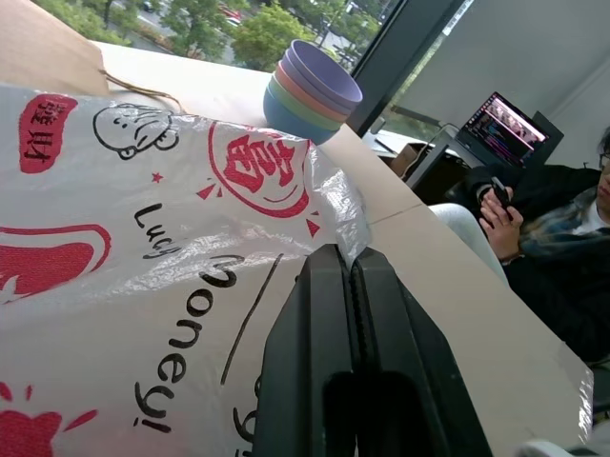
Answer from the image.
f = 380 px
Which is at a greater distance from the camera, the surface at (166, 172) or the surface at (228, 442)? Answer in a sentence. I think the surface at (166, 172).
The surface at (376, 306) and the surface at (595, 319): which is further from the camera? Answer in a sentence. It's the surface at (595, 319).
Give me the depth of the surface at (323, 282). Answer in centimetres. Answer in a sentence. I'd say 7.8 centimetres.
What distance is the surface at (315, 64) from the camera at, in centimetres? Tell me briefly. Roughly 50.7 centimetres.
Distance of the surface at (159, 283) from the lens, in centimetres? Tell me briefly. Somewhere near 11.1 centimetres.
Can you measure the surface at (166, 172) to the surface at (159, 283), in centimetres? Tell me briefly. roughly 5.2 centimetres
